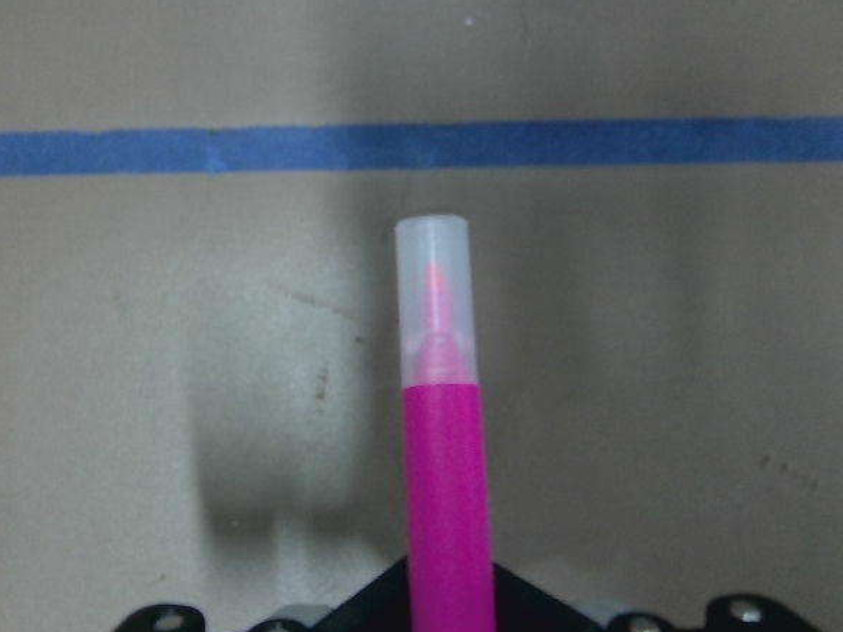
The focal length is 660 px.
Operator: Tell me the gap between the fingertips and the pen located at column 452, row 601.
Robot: 0.050 meters
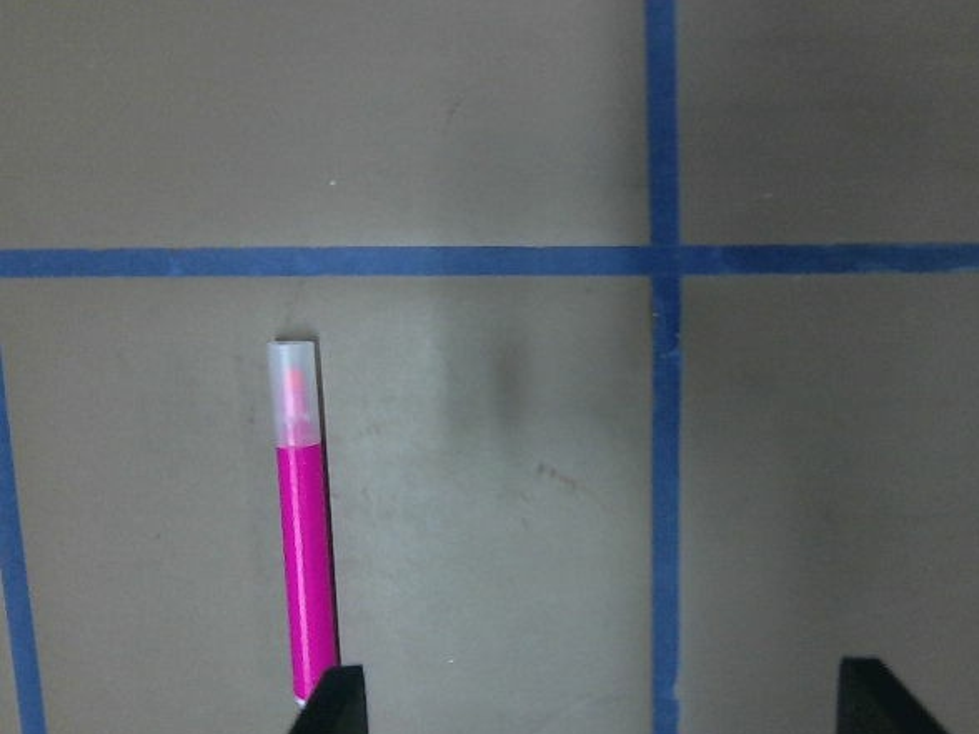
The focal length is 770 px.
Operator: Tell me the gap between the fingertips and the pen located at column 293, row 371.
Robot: 0.158 meters
